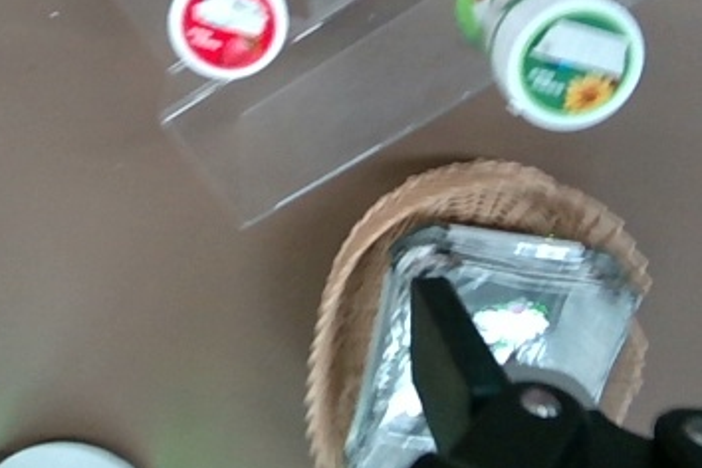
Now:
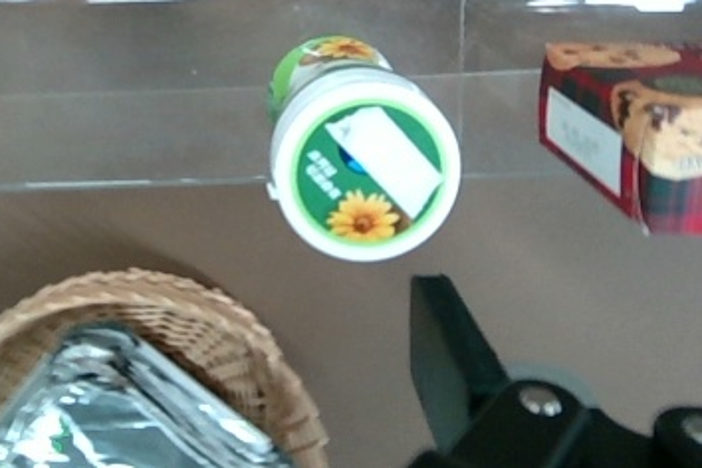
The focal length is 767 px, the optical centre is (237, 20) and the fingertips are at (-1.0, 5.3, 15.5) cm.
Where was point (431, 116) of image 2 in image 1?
[599, 3]
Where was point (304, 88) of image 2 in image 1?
[497, 30]
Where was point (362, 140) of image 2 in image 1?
[561, 46]
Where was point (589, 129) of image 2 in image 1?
out of view
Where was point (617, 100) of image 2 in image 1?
out of view
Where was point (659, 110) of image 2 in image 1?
out of view
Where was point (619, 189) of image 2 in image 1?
out of view
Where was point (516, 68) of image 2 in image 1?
out of view
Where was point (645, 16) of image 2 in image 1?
out of view
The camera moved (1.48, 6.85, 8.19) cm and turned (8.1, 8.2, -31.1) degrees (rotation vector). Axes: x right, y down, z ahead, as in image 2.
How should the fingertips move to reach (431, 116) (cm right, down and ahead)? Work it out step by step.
Match in image 1: (599, 3)
Lens distortion: small
Without the rotation = (599, 3) rotated by (-8.1, -8.2, 31.1) degrees = (414, 261)
Disparity in y = 261 - 116 = 145 px
Pixels from centre = 261 - 20 = 241 px
Depth = (focal length * move down - pixels from centre * move ahead) / disparity = (767 * 6.85 - 241 * 8.19) / 145 = (5253.95 - 1973.79) / 145 = 3280.16 / 145 = 22.6 cm
Right of the camera = (x - centre x) * depth / focal length = (431 - 237) * 22.6 / 767 = 5.7 cm
Down from the camera = (y - centre y) * depth / focal length = (116 - 20) * 22.6 / 767 = 2.8 cm
Offset = (right, down, depth) - fingertips = (5.7, 2.8, 22.6) - (-1.0, 5.3, 15.5) = (6.7, -2.5, 7.1) cm
Between the fingers? no
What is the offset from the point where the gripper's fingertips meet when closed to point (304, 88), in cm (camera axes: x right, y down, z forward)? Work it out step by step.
Match in image 1: (497, 30)
Lens distortion: small
Without the rotation = (497, 30) rotated by (-8.1, -8.2, 31.1) degrees = (319, 235)
Disparity in y = 235 - 88 = 147 px
Pixels from centre = 235 - 20 = 215 px
Depth = (focal length * move down - pixels from centre * move ahead) / disparity = (767 * 6.85 - 215 * 8.19) / 147 = (5253.95 - 1760.85) / 147 = 3493.1 / 147 = 23.8 cm
Right of the camera = (x - centre x) * depth / focal length = (304 - 237) * 23.8 / 767 = 2.1 cm
Down from the camera = (y - centre y) * depth / focal length = (88 - 20) * 23.8 / 767 = 2.1 cm
Offset = (right, down, depth) - fingertips = (2.1, 2.1, 23.8) - (-1.0, 5.3, 15.5) = (3.1, -3.2, 8.3) cm
Between the fingers? no
